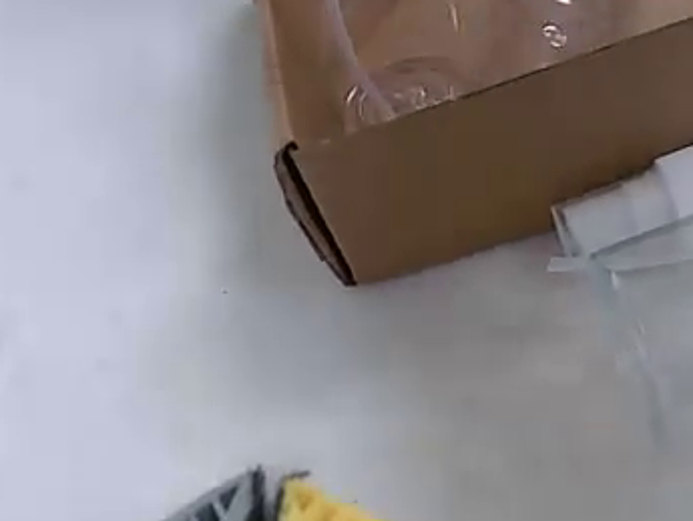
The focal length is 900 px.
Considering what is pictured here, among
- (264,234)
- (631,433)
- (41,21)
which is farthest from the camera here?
(41,21)

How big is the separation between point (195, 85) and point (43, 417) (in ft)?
0.478

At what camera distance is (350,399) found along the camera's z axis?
25.4 centimetres

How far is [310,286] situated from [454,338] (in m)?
0.053

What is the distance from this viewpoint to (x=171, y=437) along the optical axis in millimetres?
267

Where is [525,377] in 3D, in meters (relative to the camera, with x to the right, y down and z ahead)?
(0.047, 0.031, 0.238)

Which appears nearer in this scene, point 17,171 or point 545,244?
point 545,244

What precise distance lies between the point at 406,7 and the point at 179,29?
0.103 metres

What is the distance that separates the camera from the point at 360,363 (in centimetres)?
26.0

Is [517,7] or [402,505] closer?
[402,505]

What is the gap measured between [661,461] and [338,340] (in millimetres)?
97

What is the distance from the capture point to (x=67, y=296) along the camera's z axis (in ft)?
1.031

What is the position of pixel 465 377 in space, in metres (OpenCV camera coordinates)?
(0.032, 0.032, 0.244)

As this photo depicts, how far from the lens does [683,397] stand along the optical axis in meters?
0.220

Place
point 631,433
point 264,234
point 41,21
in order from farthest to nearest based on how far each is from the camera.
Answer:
point 41,21
point 264,234
point 631,433

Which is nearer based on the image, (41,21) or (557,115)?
(557,115)

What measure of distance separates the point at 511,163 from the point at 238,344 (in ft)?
0.332

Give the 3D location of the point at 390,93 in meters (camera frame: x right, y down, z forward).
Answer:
(0.015, -0.056, 0.314)

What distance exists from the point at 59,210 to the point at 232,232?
7.8 cm

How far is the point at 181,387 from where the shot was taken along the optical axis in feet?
0.909

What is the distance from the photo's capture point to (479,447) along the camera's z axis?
0.755ft

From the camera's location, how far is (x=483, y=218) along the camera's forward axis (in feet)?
0.828

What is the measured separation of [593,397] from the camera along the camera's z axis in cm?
22.8
